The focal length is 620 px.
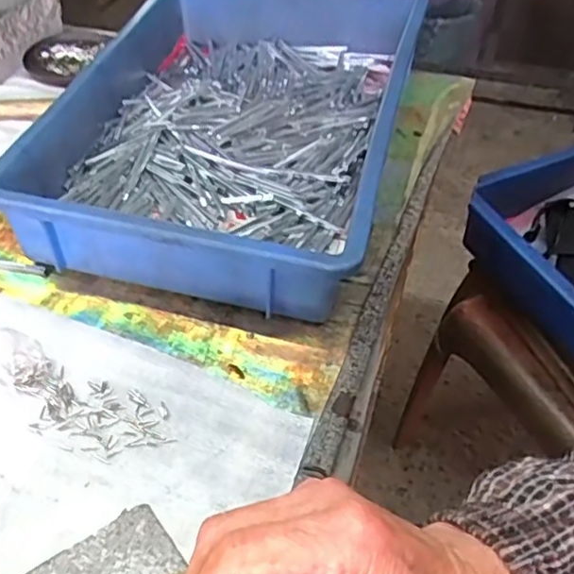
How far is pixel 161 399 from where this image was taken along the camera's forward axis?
16.53 inches

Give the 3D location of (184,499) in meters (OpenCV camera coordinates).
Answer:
(-0.063, 0.132, 0.369)

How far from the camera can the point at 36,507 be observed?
0.359 m

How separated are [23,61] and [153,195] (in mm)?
324

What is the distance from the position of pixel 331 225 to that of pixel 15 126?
1.205ft

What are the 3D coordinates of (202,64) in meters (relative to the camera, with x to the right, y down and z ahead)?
(-0.098, -0.250, 0.732)

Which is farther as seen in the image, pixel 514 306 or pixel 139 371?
pixel 514 306

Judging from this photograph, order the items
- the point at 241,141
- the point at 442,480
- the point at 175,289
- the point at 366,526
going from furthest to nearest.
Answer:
the point at 442,480 > the point at 241,141 > the point at 175,289 > the point at 366,526

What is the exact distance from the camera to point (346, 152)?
2.018 ft

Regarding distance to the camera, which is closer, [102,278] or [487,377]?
[102,278]

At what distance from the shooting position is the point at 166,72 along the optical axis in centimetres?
73.1

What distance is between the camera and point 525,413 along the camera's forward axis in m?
0.702

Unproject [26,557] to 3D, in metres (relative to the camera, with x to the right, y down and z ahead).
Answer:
(-0.152, 0.158, 0.334)

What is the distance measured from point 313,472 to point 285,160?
1.053 ft

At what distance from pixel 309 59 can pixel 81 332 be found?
46.1 centimetres

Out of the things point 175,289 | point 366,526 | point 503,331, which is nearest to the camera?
point 366,526

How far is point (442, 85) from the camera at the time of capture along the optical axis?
741 millimetres

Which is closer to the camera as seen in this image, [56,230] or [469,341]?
[56,230]

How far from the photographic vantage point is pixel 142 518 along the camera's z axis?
0.296m

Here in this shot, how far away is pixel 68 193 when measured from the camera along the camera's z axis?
0.556m

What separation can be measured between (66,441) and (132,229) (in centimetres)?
15.4

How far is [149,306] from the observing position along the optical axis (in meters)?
0.493

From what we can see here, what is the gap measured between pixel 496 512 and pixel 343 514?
95 mm
